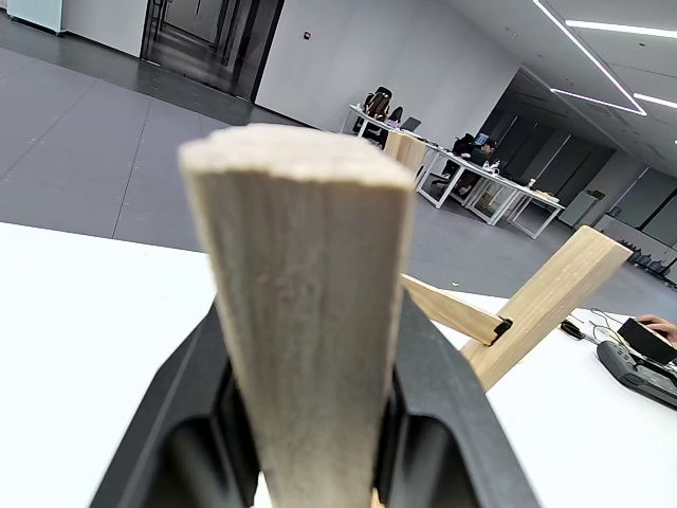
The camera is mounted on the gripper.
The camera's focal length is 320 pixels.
How far is it from the slanted leg seen at <302, 319> over to pixel <51, 378> (inches)? Answer in a sentence.
The 3D distance between the slanted leg seen at <302, 319> and pixel <51, 378> comes to 10.7 in.
quick check: pixel <321, 466> or pixel <663, 386> closer to cam? Answer in a sentence.
Of pixel <663, 386> and pixel <321, 466>, the one nearer the lens is pixel <321, 466>.
From this vantage point, how far off is the slanted leg seen at <302, 319> (inches)? Answer in a sentence.
Seen from the camera, the slanted leg seen at <302, 319> lies at a depth of 2.0 in.
Can you tell me whether pixel <638, 342> or pixel <351, 452> is closer to the camera? Answer in a sentence.
Measured from the camera, the closer of pixel <638, 342> and pixel <351, 452> is pixel <351, 452>.
Distance of pixel <673, 424> from the lens (inches)? Tell me briefly.
The image puts pixel <673, 424> at a depth of 22.2 in.
Depth of pixel <89, 434> from the viewer (inches)? Tell me briefly.
The depth of pixel <89, 434> is 8.2 in.
Let me know the depth of pixel <51, 378>. [inches] Tell me briefly.
The distance from the camera to pixel <51, 378> is 8.9 in.
Distance between pixel <351, 452> and pixel <673, 424> please
[inches] Answer in a sentence.
In the real scene, pixel <351, 452> and pixel <673, 424> are separated by 32.5 in, point to point.
